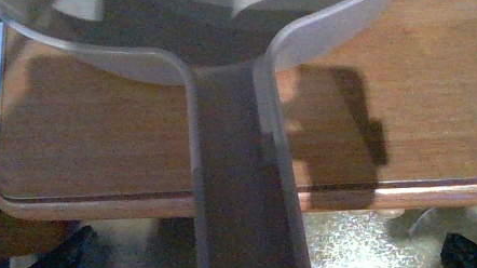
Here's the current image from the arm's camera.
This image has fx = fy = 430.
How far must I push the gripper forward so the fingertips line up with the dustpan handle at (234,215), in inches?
1.0
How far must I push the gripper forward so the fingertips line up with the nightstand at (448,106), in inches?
4.2
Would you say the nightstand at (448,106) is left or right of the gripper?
right
